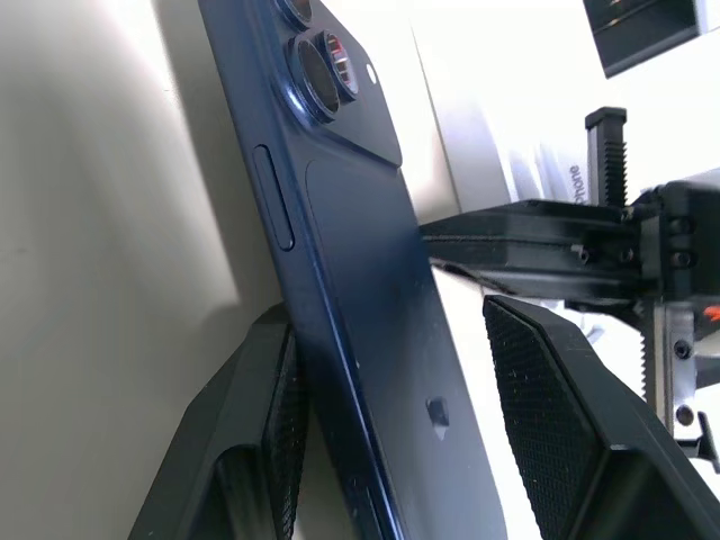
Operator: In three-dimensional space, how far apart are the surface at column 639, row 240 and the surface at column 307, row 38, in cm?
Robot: 12.7 centimeters
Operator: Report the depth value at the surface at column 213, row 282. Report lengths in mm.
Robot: 92 millimeters
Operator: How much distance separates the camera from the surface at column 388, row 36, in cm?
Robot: 19.5 centimeters
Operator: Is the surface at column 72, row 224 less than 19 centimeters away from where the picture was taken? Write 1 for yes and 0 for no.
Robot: 1
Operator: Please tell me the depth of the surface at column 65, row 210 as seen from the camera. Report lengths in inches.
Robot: 2.9 inches
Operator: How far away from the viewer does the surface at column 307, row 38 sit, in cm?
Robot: 9.8 centimeters
